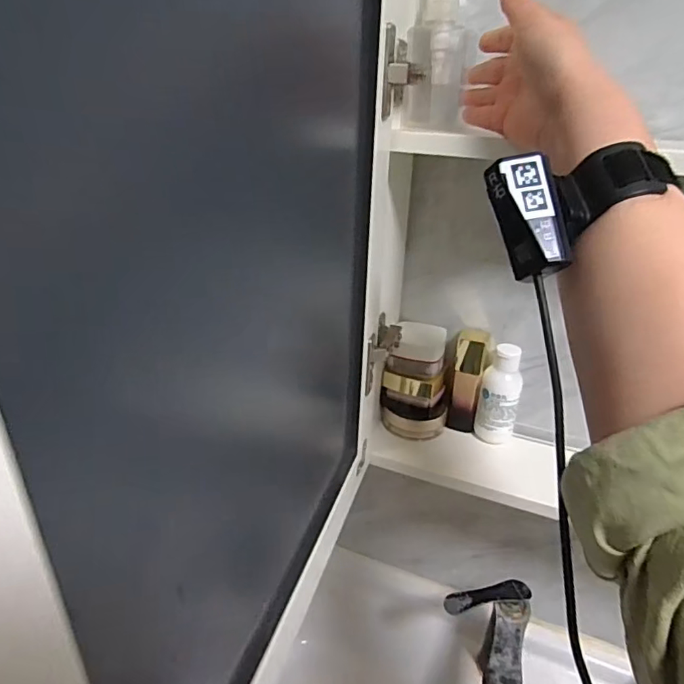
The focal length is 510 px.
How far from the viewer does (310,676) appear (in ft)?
2.445

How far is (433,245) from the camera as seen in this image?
0.572 metres

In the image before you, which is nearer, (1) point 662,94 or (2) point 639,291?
(2) point 639,291

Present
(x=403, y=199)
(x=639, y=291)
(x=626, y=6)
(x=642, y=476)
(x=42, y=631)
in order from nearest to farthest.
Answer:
(x=42, y=631) < (x=642, y=476) < (x=639, y=291) < (x=626, y=6) < (x=403, y=199)

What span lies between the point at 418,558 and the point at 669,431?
628 mm

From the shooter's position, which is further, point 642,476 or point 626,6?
point 626,6

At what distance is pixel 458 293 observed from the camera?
58.0cm

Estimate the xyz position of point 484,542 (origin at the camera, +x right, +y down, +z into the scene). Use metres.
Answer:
(0.200, 0.281, 0.715)

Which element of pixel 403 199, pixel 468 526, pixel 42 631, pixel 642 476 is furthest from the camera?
pixel 468 526

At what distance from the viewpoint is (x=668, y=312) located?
0.240 metres

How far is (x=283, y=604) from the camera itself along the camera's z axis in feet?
1.191

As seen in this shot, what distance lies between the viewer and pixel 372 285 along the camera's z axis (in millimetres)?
442

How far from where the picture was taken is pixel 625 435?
0.763 feet

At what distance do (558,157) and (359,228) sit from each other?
0.502 ft

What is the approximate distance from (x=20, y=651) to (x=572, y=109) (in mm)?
368

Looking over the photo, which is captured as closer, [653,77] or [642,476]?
[642,476]

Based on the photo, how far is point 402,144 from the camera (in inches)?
16.74

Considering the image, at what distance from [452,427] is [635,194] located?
39.0cm

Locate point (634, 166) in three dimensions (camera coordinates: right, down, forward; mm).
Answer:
(158, -95, 275)

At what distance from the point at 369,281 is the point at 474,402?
0.786ft

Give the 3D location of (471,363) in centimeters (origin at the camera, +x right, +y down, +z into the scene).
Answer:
(16.0, 2.7, 62.7)

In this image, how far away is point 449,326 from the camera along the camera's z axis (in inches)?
23.46

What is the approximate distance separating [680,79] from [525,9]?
0.613 ft
